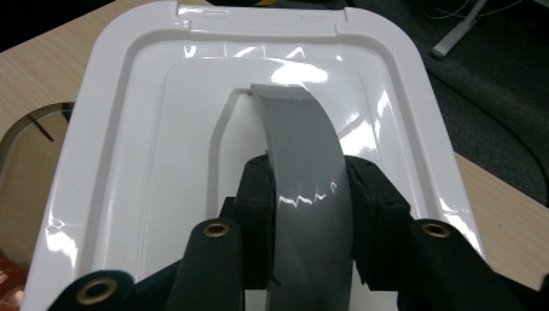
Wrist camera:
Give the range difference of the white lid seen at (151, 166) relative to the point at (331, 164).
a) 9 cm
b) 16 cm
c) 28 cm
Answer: a)
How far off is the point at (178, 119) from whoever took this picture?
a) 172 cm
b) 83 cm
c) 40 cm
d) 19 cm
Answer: d)
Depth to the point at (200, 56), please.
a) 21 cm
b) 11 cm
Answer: a)
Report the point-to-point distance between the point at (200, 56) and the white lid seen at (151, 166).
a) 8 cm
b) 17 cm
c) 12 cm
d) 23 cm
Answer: a)
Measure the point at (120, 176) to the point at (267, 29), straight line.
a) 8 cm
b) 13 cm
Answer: b)
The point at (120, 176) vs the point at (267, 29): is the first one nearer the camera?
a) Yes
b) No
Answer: a)
